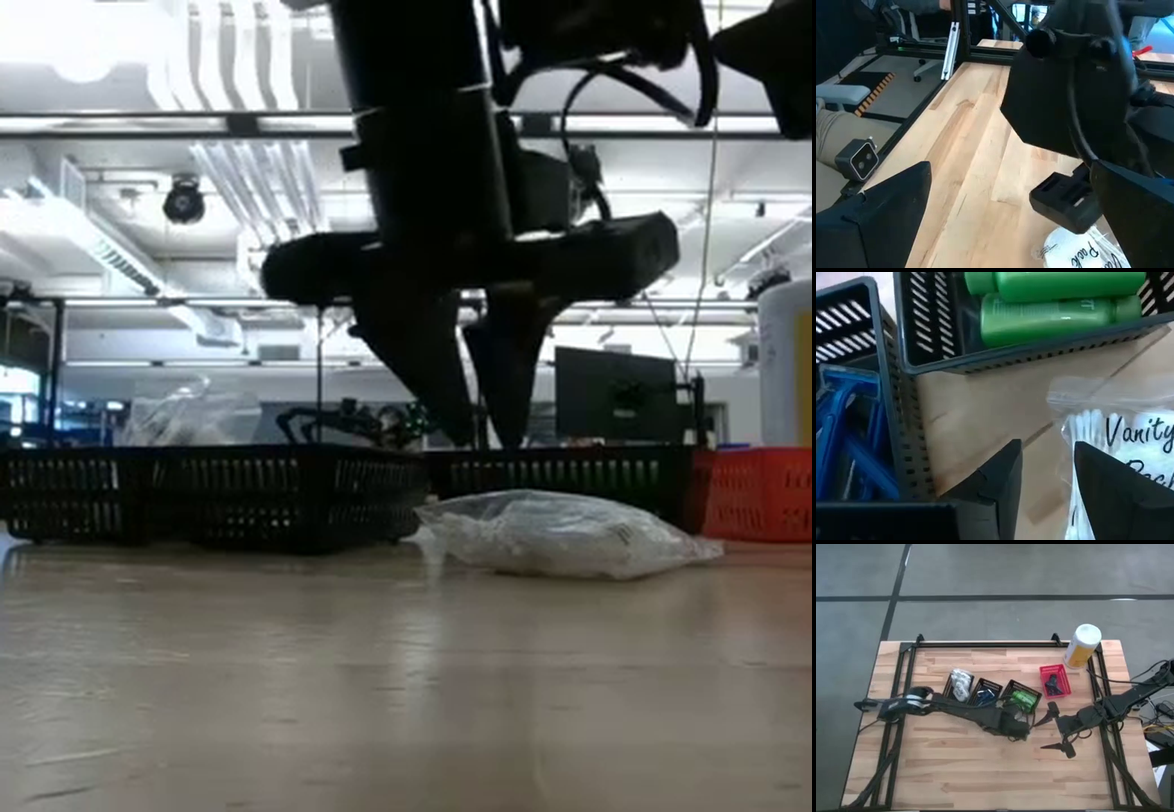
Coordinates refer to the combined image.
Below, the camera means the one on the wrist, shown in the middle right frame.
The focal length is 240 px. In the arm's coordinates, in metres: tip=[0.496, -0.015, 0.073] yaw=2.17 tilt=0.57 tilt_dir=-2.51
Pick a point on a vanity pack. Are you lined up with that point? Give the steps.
Vanity pack: at (1137, 454)
Where the gripper would land: (1044, 453)
Offset right in the picture ≈ 0.050 m
Offset up in the picture ≈ -0.001 m
Picture right, in the arm's axes = (cos(yaw), sin(yaw)) = (cos(2.17), sin(2.17)) = (-0.564, 0.826)
Picture up, in the arm's axes = (-sin(yaw), cos(yaw)) = (-0.826, -0.564)
Move = offset right × picture right + offset up × picture up = 0.050 × (-0.564, 0.826) + (-0.001) × (-0.826, -0.564) = (-0.027, 0.042) m
Goal = tip + move = (0.496, -0.015) + (-0.027, 0.042) = (0.469, 0.027) m
Distance to move = √((-0.027)² + 0.042²) = 0.050 m
Lined up (within 0.02 m)? 0.050 ≥ 0.02, so no
